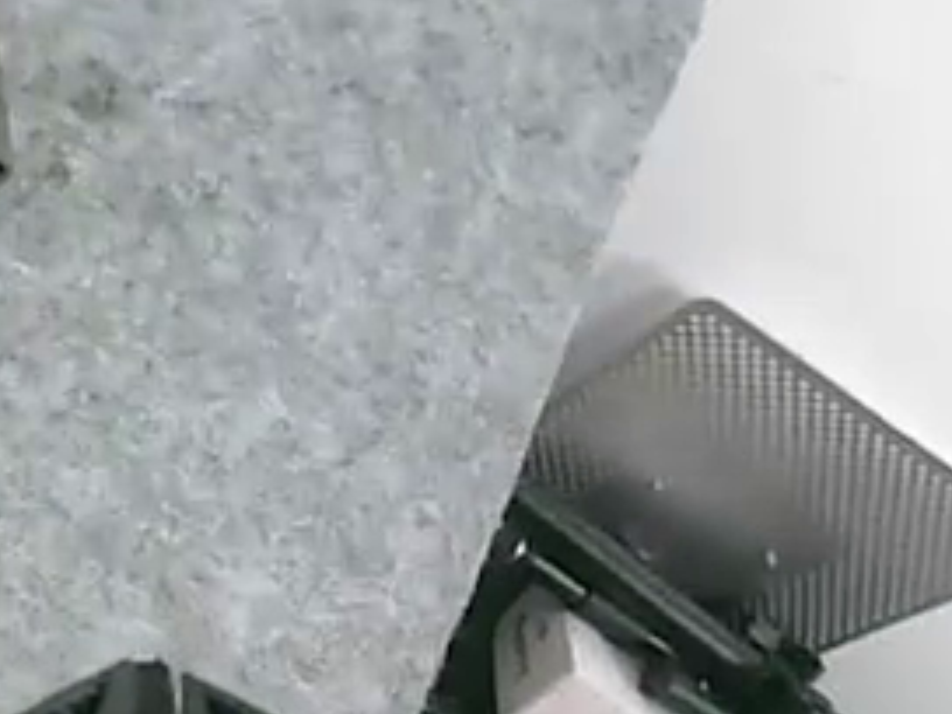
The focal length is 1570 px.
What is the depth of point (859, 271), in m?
0.58
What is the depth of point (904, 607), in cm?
71.7
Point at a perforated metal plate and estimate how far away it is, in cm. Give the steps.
Location: (708, 446)
Edges: (599, 372), (930, 607)
Apparent size = sqrt((930 - 599)^2 + (607 - 372)^2) = 406 px
True size: about 18.5 cm
Distance = focal length * true size / apparent size = 1570 * 18.5 / 406 = 71.5 cm
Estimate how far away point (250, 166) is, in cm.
26.2
